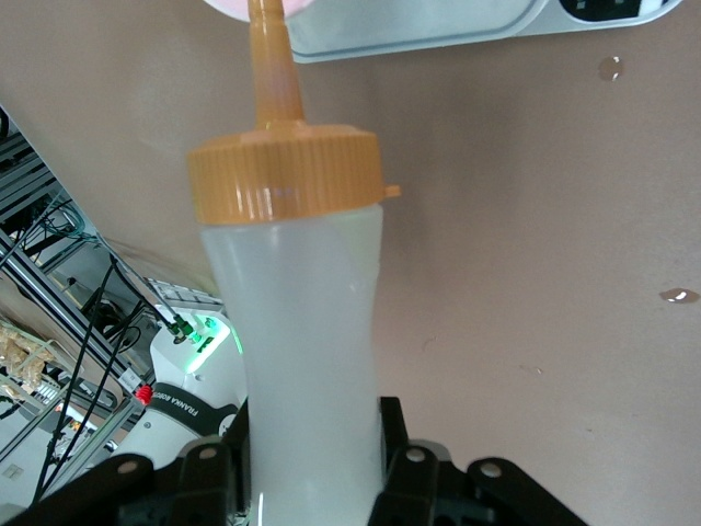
The forward offset of the scale at 438,25 from the gripper's fingertips along the approach axis is 5.8 cm.
To line the gripper up with the squeeze bottle at 308,362 in its own frame, it must move 4.6 cm up.
In the eye-in-hand camera, the up/down gap between the gripper's aim and the scale at 438,25 is 16.9 cm up.
